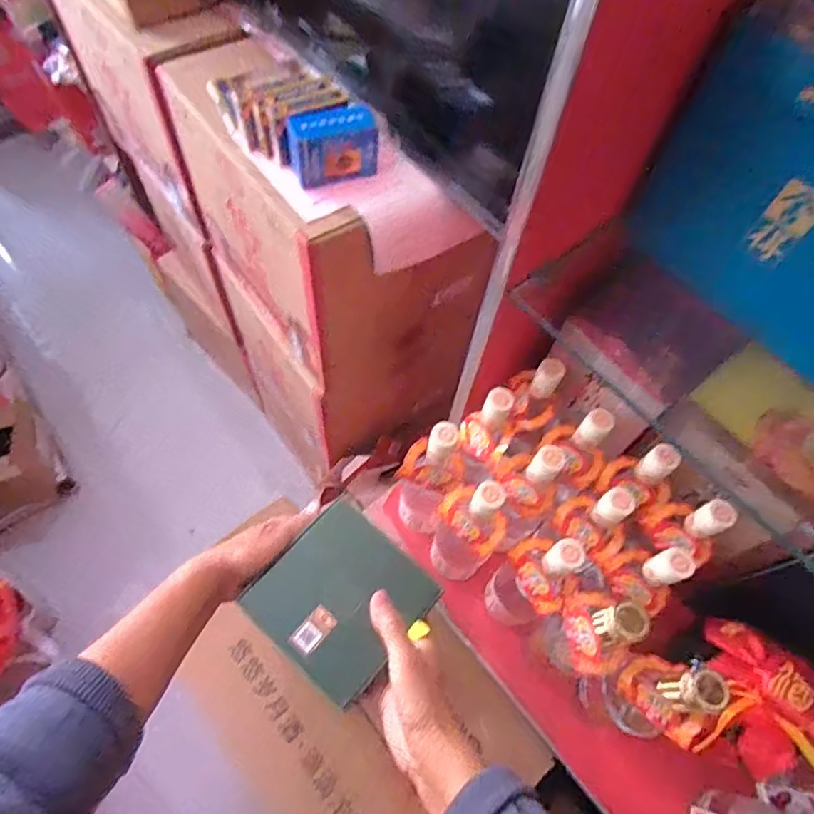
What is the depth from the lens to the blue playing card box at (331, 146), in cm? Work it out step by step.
Edge pixels: (288, 155), (378, 136)
Actual span parallel to the image plane ≈ 10.1 cm
Span in the image = √((378 - 288)² + (155 - 136)²) = 92 px
Focal length ≈ 540 px
Depth = focal length × actual span / span in the image = 540 × 10.1 / 92 = 59.3 cm
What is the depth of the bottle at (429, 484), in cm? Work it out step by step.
Edge pixels: (453, 423), (404, 524)
Actual span parallel to the image plane ≈ 13.3 cm
Span in the image = √((453 - 404)² + (524 - 423)²) = 112 px
Depth = focal length × actual span / span in the image = 540 × 13.3 / 112 = 64.1 cm
